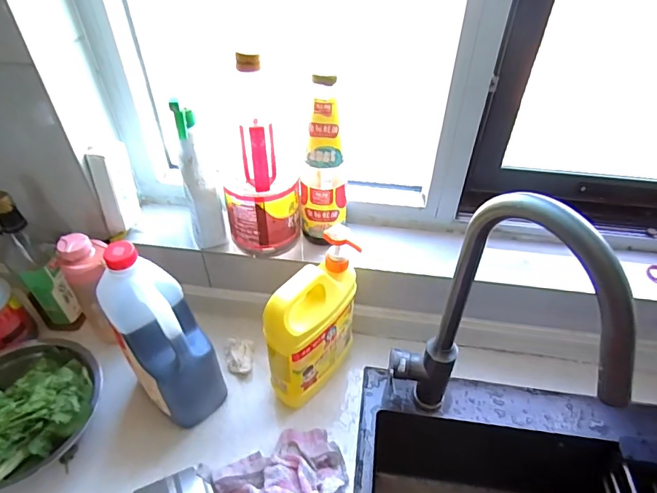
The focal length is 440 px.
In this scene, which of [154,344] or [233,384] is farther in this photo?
[233,384]

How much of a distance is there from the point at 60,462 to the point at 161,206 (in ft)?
1.357

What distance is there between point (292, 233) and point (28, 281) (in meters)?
0.407

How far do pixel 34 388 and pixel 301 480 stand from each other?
1.231 ft

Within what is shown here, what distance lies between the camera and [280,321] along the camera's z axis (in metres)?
0.518

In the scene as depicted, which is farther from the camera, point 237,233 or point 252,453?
point 237,233

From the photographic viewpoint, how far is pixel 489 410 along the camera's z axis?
67.0 cm

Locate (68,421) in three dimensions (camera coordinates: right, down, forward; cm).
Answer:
(-33.2, 22.4, 56.4)

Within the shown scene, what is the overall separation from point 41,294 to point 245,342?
32.8cm

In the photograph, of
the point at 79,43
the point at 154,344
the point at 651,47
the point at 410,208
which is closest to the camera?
the point at 154,344

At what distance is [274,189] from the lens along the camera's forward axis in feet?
2.006

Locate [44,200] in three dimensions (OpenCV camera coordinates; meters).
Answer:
(-0.440, -0.072, 0.685)

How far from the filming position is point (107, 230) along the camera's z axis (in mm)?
696

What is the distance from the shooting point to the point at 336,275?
1.927 ft

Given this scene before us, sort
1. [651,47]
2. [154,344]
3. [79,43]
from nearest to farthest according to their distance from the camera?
[154,344]
[79,43]
[651,47]

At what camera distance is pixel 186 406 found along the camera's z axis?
585mm

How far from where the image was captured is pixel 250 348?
718mm

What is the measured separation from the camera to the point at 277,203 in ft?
2.054

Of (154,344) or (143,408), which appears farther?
(143,408)

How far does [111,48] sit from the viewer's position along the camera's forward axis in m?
0.614

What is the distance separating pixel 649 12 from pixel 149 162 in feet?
3.542

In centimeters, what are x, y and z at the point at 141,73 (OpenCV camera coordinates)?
(-28.2, -26.1, 66.6)

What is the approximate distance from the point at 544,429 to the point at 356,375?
0.285 meters
